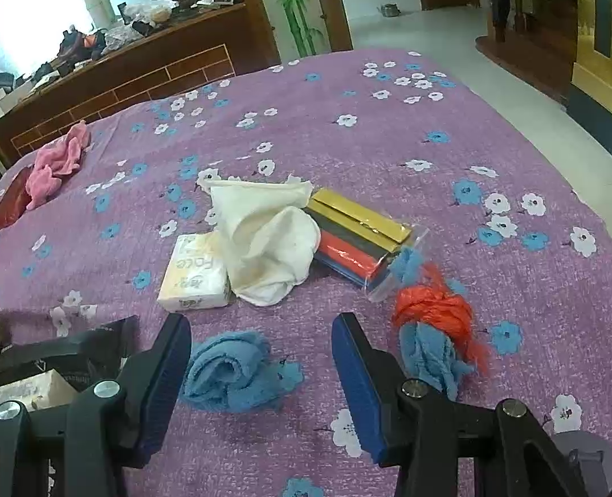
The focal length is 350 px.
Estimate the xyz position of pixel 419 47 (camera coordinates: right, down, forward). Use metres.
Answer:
(1.063, -1.739, 2.632)

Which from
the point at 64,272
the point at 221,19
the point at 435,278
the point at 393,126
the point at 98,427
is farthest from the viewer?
the point at 221,19

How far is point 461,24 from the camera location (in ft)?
9.890

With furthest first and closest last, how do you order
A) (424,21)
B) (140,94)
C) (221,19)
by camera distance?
1. (424,21)
2. (140,94)
3. (221,19)

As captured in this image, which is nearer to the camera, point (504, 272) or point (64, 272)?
point (504, 272)

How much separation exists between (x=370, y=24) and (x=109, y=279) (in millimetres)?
4093

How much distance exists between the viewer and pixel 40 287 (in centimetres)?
27.3

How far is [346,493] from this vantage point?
13.5 centimetres

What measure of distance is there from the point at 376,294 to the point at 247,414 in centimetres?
10.0

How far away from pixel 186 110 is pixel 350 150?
30.0 cm

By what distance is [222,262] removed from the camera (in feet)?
0.747

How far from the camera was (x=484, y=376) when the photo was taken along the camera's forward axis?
160mm

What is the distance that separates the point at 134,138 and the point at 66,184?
0.410 feet

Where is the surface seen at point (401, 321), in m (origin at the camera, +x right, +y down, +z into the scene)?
(0.049, 0.037, 0.174)

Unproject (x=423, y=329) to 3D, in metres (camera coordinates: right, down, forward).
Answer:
(0.057, 0.038, 0.158)

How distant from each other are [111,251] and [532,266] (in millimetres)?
340

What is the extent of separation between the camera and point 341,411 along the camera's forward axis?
167mm

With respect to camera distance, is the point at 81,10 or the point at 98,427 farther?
the point at 81,10

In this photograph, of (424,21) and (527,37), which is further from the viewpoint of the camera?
(424,21)

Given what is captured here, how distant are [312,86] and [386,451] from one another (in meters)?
0.470

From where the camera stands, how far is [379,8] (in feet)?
11.518

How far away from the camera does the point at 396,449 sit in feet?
0.219

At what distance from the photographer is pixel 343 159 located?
0.317 metres
